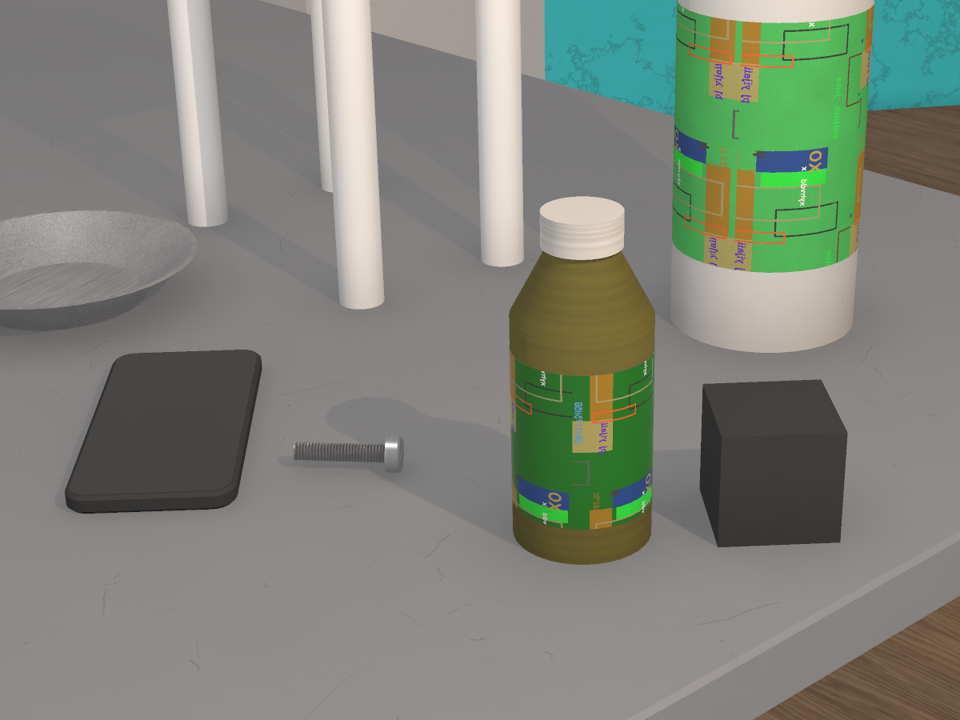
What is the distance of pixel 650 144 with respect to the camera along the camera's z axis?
1.131 metres

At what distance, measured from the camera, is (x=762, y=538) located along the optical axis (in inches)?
26.58

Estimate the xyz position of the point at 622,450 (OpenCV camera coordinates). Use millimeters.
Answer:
(52, 33, 651)

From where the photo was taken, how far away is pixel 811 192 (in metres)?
0.807

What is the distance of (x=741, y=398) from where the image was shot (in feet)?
2.251

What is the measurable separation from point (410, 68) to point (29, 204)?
0.355 m

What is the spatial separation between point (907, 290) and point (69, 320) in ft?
1.360

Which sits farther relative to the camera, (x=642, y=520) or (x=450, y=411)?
(x=450, y=411)

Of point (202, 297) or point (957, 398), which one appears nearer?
point (957, 398)

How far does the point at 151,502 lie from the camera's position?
708mm

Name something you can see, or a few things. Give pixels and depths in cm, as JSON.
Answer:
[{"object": "cube", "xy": [772, 463], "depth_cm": 66.2}, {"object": "phone", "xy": [167, 433], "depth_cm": 75.6}]

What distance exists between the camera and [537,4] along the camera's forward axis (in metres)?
2.013

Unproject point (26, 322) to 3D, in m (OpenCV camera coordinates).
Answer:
(-0.219, -0.018, 0.871)

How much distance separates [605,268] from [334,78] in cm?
26.5

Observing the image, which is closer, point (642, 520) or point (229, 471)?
point (642, 520)

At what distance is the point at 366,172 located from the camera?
0.869 metres

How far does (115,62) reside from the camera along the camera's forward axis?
134.5 cm

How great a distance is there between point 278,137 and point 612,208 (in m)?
0.561
